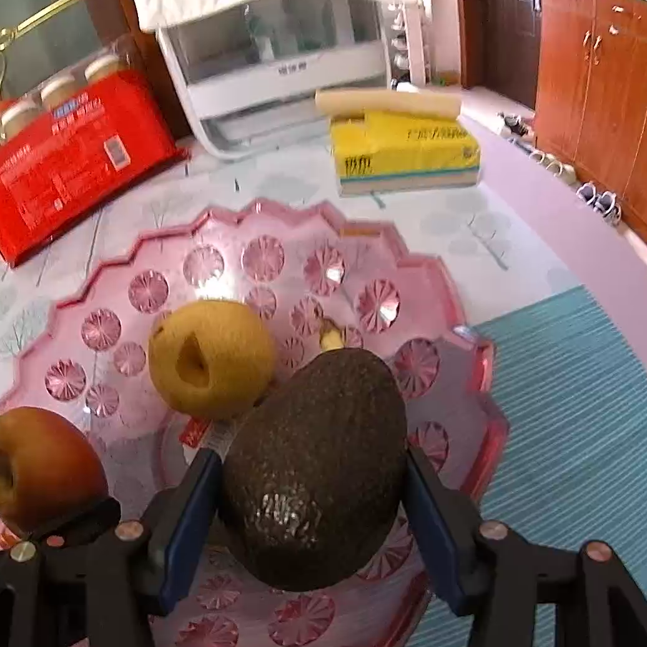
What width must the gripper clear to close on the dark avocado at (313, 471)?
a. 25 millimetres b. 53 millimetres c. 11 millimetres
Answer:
b
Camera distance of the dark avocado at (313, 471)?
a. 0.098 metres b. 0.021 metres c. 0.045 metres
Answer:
a
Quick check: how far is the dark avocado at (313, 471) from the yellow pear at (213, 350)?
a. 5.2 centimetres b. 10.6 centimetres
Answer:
b
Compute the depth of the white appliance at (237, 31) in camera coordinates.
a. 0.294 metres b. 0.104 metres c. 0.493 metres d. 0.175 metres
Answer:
a
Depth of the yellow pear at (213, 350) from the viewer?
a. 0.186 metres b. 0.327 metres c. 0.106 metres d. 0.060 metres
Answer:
a
